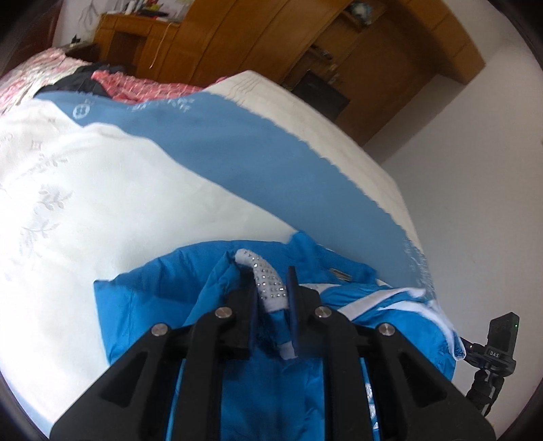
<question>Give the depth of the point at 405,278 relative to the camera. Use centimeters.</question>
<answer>44cm</answer>
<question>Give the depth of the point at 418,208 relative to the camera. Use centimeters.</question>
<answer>133cm</answer>
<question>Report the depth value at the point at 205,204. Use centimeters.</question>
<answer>23cm</answer>
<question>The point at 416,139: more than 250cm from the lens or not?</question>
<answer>nope</answer>
